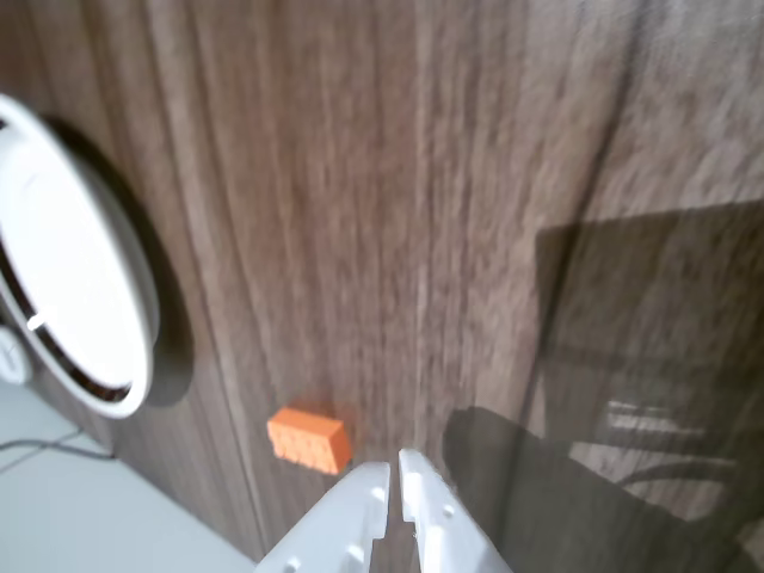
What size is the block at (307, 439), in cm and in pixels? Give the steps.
Actual span: about 3.8 cm
Edge pixels: (268, 430), (350, 451)
Span in the image = sqrt((350 - 268)^2 + (451 - 430)^2) = 85 px
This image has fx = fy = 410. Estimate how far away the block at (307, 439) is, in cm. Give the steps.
Depth = focal length * actual span / span in the image = 410 * 3.8 / 85 = 18.3 cm
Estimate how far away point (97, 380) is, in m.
0.277
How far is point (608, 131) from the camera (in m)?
0.081
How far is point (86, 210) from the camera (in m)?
0.175
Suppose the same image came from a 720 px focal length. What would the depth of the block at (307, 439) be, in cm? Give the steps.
Depth = focal length * actual span / span in the image = 720 * 3.8 / 85 = 32.2 cm
